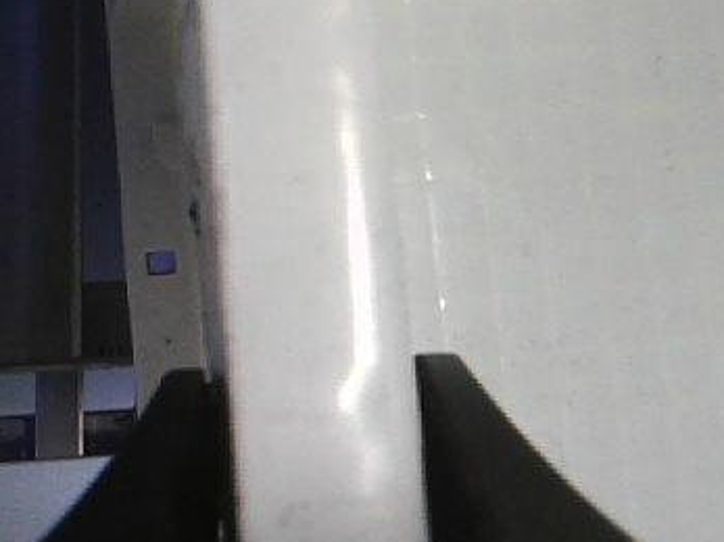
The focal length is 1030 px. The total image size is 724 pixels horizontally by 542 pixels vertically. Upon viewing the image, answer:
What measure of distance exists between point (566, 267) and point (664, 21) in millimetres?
87

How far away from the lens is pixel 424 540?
0.333 ft

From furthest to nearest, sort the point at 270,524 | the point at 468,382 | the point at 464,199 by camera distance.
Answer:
the point at 464,199, the point at 468,382, the point at 270,524

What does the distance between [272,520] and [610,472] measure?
249mm

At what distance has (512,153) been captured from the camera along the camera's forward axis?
319 mm

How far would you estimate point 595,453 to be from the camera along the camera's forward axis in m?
0.322

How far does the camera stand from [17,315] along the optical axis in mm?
368

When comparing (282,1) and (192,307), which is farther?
(192,307)

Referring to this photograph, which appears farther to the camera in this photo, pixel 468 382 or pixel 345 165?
pixel 468 382

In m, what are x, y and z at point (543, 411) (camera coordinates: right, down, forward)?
(0.054, 0.042, 0.317)

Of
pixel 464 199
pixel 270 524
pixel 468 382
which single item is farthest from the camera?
pixel 464 199

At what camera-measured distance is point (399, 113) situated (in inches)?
12.24

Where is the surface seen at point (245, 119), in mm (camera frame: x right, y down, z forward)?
(-11, -14, 92)

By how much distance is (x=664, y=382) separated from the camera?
12.90 inches

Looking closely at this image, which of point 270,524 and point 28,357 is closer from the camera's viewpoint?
point 270,524

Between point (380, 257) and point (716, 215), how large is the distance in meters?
0.267

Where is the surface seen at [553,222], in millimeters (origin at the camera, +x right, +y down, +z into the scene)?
(59, -15, 322)

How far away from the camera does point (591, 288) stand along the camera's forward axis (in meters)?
0.324

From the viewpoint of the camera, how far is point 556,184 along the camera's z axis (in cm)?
32.2

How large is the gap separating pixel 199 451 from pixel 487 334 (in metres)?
0.218

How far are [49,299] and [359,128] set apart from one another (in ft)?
0.971

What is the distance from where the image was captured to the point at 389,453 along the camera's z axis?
3.75 inches
